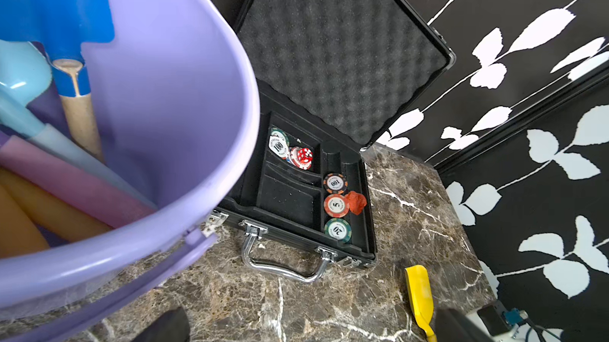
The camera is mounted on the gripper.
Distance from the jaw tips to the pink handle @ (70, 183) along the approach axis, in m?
0.086 m.
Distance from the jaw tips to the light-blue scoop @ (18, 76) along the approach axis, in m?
0.106 m.
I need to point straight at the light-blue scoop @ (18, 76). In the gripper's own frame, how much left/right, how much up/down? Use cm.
Left 18.2 cm and up 6.7 cm.
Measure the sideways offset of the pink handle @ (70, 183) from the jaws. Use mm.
Left 157 mm.
